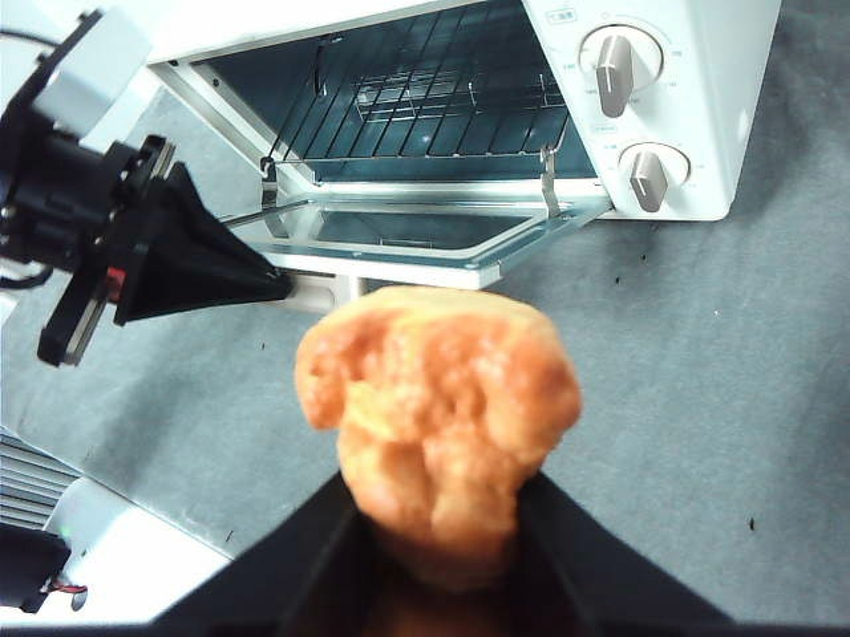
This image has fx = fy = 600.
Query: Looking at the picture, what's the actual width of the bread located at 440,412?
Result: 1.5 in
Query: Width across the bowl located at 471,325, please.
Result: Not in frame
